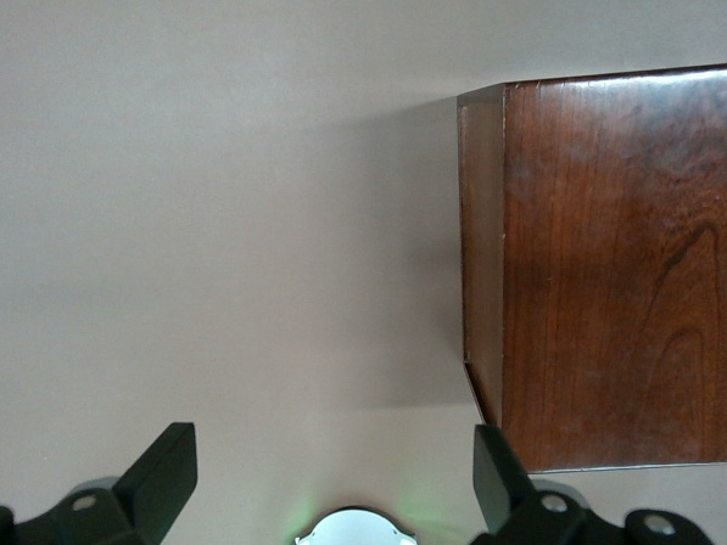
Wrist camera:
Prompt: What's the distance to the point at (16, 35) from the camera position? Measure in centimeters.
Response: Somewhere near 53.4 cm.

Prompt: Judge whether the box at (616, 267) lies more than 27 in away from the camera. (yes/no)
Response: no

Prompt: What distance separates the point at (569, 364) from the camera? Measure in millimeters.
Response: Roughly 402 mm from the viewpoint.

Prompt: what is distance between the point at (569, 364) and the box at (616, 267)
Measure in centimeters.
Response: Just about 9.1 cm.

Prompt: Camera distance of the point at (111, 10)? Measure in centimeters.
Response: Close to 52.3 cm.

